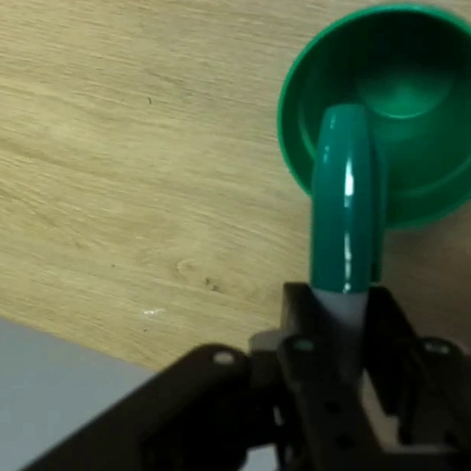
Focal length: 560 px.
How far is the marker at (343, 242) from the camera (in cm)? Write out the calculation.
Actual span ≈ 1.9 cm
Opposite edges: (311, 242), (381, 243)
Apparent span = √((381 - 311)² + (243 - 242)²) = 70 px
Depth = focal length · actual span / apparent span = 560 · 1.9 / 70 = 15.2 cm
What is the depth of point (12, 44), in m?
0.33
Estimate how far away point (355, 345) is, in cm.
15.4
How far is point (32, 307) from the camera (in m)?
0.43
